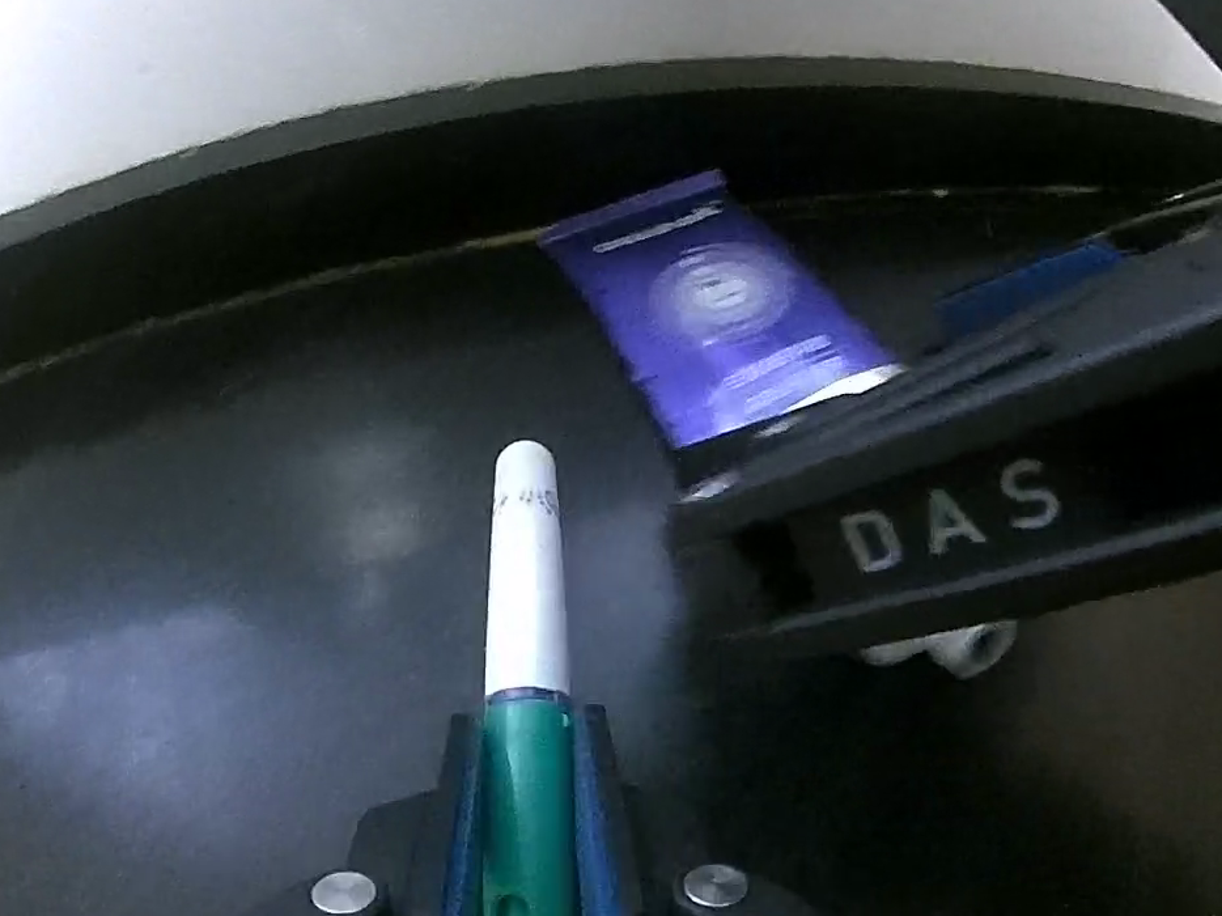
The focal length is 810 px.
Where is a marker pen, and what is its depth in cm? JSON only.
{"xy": [531, 886], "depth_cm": 9.6}
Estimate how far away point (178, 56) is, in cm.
15.8
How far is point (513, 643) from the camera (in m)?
0.12
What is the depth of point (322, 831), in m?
0.12
